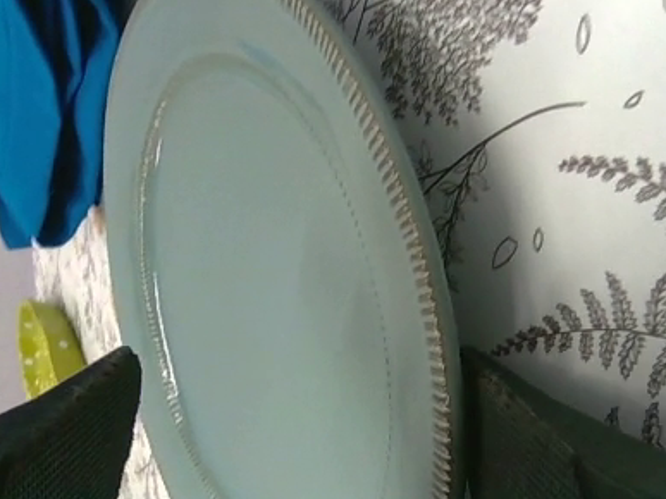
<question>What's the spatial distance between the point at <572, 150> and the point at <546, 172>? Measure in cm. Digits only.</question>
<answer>0.7</answer>
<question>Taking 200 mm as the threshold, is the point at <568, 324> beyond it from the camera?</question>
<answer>No.</answer>
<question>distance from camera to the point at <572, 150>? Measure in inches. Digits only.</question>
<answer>4.8</answer>
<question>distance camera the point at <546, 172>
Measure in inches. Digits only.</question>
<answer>5.0</answer>
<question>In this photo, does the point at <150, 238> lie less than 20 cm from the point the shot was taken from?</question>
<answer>No.</answer>
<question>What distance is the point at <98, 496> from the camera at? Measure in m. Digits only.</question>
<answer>0.118</answer>
